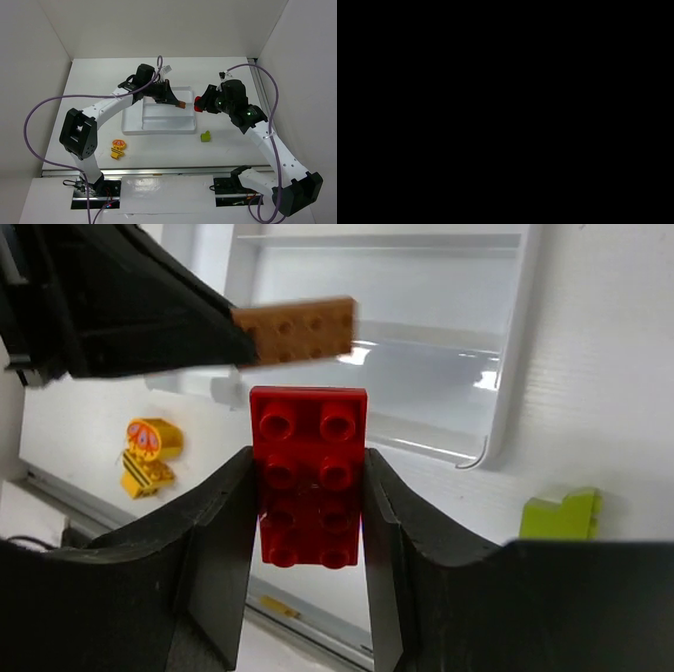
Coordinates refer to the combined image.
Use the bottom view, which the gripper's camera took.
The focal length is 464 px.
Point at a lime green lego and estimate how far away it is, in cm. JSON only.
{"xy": [561, 514], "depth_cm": 28.6}
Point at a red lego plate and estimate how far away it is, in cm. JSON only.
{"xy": [309, 426], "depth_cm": 12.8}
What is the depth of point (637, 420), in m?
0.290
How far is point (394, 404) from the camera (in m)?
0.378
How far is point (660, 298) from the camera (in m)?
0.285
